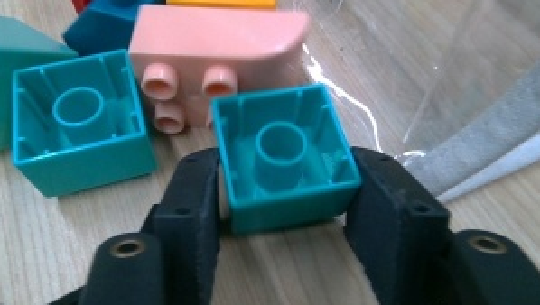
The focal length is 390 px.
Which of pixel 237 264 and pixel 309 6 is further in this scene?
pixel 309 6

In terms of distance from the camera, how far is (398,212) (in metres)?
0.071

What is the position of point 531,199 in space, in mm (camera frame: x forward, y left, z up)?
(122, -79, -14)

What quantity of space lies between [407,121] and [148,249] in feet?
0.327

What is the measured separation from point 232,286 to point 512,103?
3.04 inches

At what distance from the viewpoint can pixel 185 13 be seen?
107 millimetres

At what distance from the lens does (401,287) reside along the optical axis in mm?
74

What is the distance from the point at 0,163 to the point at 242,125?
0.079m

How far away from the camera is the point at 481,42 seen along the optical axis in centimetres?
15.7

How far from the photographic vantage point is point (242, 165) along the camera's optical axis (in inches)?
3.71

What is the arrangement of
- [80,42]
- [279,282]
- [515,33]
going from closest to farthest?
1. [279,282]
2. [80,42]
3. [515,33]

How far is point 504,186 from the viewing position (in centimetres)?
12.3

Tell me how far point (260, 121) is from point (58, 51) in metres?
0.069

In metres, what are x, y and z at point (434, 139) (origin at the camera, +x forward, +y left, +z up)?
(0.131, -0.054, 0.004)

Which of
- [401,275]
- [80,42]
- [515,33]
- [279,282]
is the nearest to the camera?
[401,275]

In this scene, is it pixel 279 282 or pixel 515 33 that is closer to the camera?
pixel 279 282

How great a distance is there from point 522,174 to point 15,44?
0.511 ft

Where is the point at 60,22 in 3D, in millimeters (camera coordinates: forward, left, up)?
(148, 81, 50)

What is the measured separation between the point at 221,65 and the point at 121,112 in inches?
1.31

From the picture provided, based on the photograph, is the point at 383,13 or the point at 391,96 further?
the point at 383,13

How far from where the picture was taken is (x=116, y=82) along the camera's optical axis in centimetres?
11.2

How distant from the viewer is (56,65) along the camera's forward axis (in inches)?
4.15

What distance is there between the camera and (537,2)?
17.3cm
